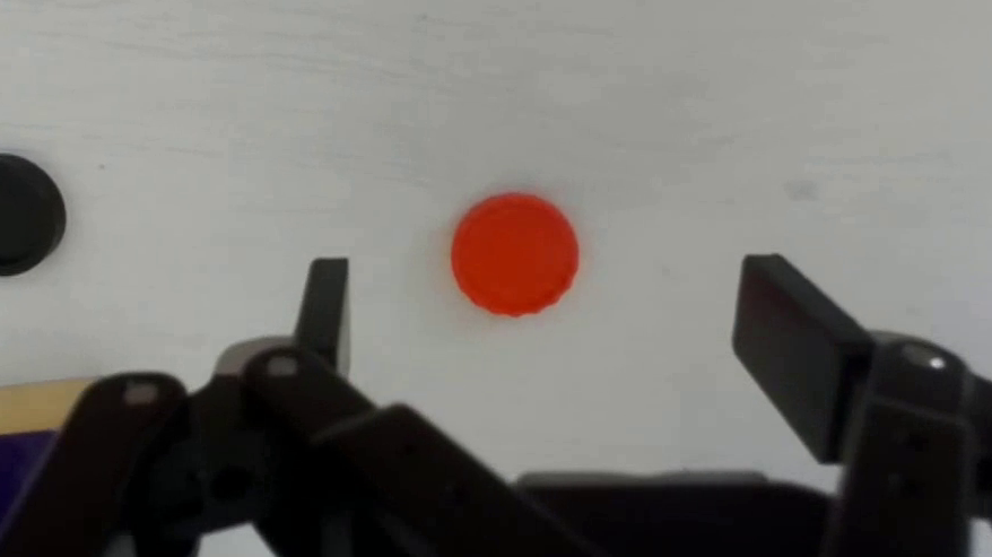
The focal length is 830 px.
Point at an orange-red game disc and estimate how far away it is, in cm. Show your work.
Location: (514, 255)
Opposite edges: (450, 254), (580, 254)
Apparent size = 580 - 450 = 130 px
Physical size ~ 3.3 cm
Depth = focal length * physical size / apparent size = 830 * 3.3 / 130 = 21.1 cm
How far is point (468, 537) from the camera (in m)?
0.078
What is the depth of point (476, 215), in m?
0.208
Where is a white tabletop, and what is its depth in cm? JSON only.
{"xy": [233, 58], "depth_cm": 20.5}
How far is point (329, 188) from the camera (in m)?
0.212
